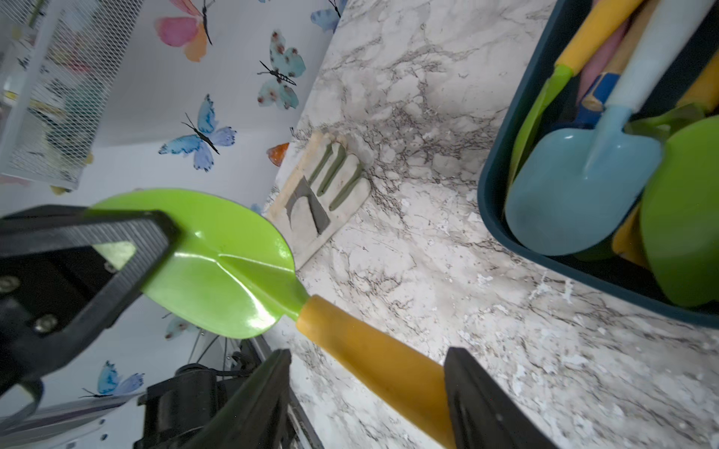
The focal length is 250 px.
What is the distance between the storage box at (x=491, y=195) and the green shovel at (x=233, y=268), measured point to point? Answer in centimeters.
19 cm
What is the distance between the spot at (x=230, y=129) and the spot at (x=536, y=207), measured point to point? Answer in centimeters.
57 cm
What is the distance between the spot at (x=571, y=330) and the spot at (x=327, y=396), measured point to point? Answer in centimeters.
29 cm
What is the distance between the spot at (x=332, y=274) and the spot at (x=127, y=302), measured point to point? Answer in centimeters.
28 cm
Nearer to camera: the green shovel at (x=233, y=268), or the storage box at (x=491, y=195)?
The green shovel
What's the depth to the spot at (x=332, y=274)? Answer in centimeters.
38 cm
